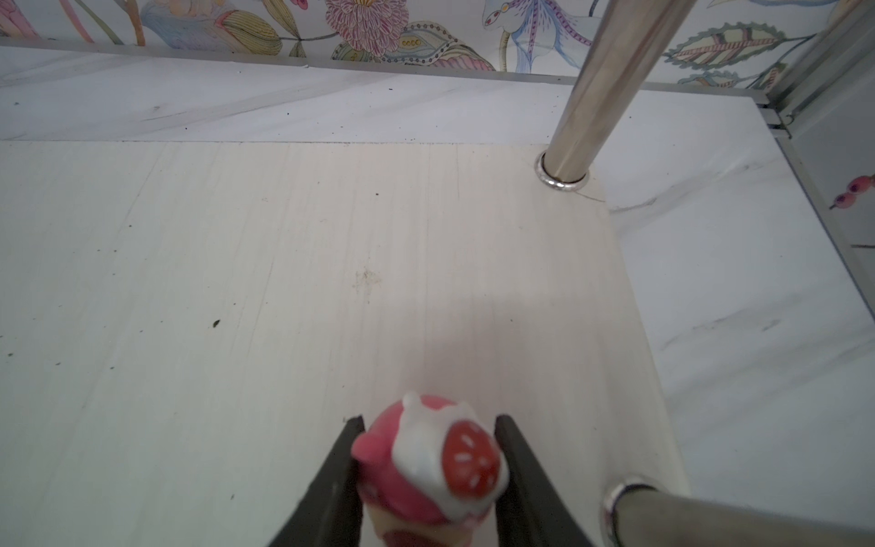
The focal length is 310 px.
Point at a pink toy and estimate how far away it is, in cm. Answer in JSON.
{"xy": [433, 466], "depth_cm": 6.3}
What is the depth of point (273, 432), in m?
0.123
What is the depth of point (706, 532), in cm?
7.8
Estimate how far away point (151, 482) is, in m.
0.116
